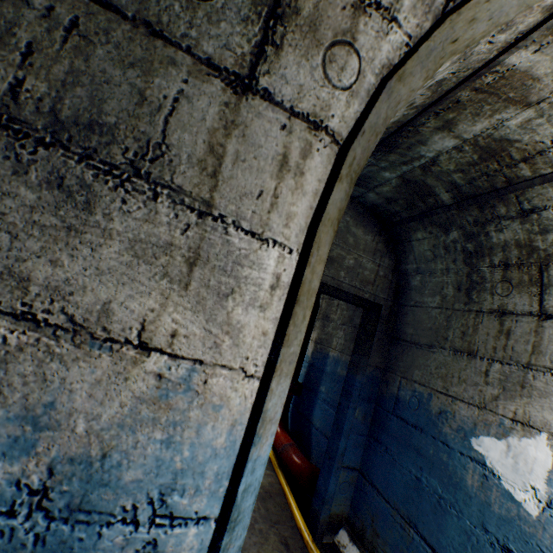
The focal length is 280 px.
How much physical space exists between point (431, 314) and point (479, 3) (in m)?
2.18

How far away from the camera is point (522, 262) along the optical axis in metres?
1.83

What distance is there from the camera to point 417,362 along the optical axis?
7.96 ft

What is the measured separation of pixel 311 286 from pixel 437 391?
2.01m

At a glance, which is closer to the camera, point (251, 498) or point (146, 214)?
point (146, 214)

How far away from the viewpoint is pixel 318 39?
71cm

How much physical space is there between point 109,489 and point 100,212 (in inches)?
22.3

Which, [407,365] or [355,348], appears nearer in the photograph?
[407,365]

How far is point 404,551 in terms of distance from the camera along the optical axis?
199cm

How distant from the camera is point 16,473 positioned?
1.69ft

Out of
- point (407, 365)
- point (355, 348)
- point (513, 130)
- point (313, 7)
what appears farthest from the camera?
point (355, 348)

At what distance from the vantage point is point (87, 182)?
574mm

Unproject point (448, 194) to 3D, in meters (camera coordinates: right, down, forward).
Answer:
(1.28, -0.61, 2.06)

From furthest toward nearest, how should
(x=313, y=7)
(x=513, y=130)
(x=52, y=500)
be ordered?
1. (x=513, y=130)
2. (x=313, y=7)
3. (x=52, y=500)

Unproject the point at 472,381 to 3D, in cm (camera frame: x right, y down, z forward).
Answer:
(139, 75, 197)

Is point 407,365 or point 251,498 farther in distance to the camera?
point 407,365

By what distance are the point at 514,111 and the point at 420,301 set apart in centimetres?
162

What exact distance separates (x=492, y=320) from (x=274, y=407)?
6.50 ft

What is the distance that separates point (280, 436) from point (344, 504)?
1101 millimetres

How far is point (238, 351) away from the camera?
66 centimetres

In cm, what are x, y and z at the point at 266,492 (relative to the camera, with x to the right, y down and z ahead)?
(-10, 227, 291)

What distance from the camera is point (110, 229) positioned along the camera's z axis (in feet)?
1.91

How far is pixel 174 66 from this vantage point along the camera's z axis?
0.63 meters
